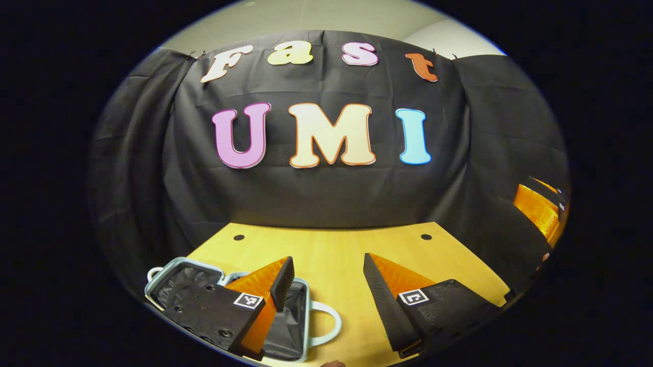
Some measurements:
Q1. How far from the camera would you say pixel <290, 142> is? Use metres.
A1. I'd estimate 0.617m.

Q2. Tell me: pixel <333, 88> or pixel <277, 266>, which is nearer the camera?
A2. Pixel <277, 266> is closer to the camera.

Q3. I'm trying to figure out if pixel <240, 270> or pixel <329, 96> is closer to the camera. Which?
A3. Closer: pixel <240, 270>

